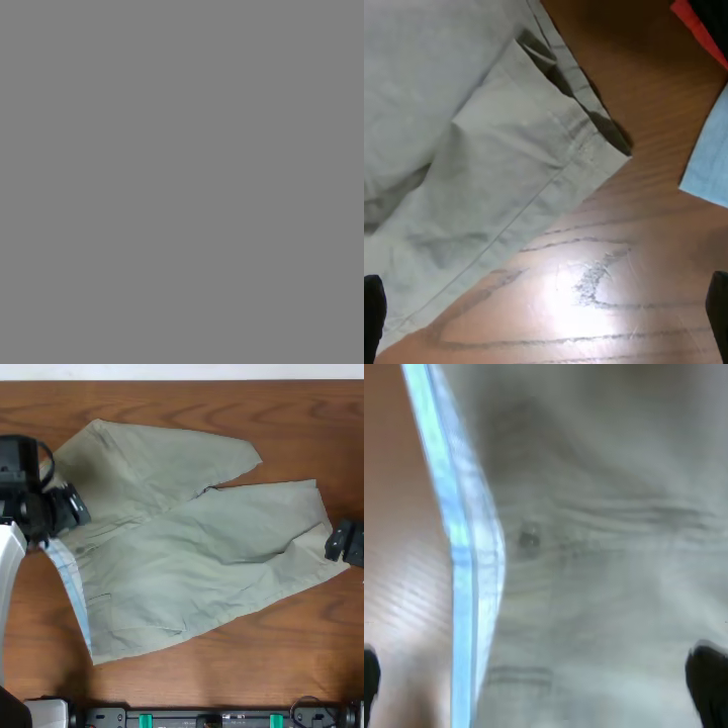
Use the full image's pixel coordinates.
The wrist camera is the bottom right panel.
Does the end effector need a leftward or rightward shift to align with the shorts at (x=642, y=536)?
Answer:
Should be right.
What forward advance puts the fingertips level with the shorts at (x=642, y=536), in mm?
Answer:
Approximately 162 millimeters.
